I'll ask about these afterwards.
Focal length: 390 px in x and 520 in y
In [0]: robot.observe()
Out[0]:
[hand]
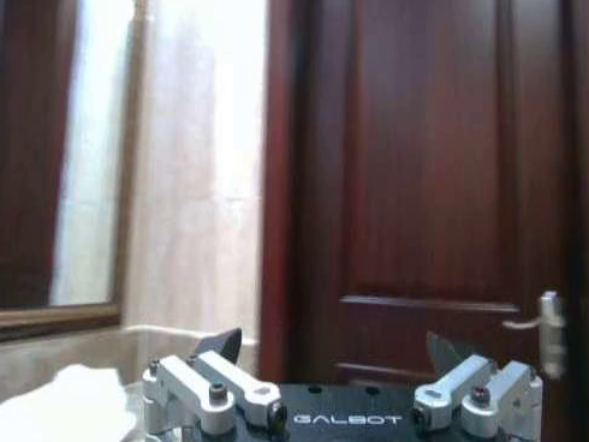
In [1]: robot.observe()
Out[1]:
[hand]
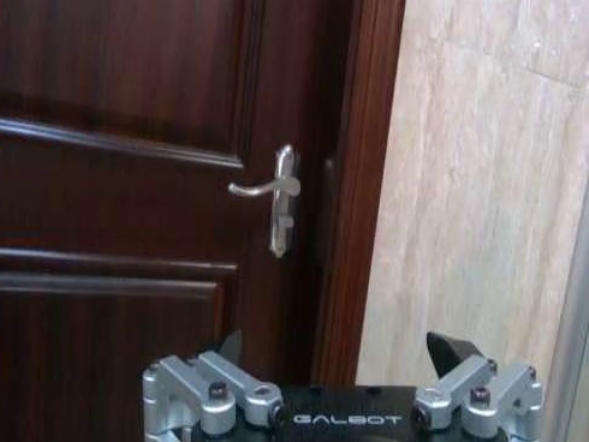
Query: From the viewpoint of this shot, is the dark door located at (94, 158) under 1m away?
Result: yes
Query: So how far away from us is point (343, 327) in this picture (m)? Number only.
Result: 0.625
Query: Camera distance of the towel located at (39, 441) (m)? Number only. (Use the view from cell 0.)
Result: 0.632
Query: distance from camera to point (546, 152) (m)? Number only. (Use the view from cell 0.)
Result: 0.889
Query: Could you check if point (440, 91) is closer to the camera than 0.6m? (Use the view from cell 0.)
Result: no
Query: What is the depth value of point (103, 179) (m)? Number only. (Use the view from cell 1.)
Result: 0.610
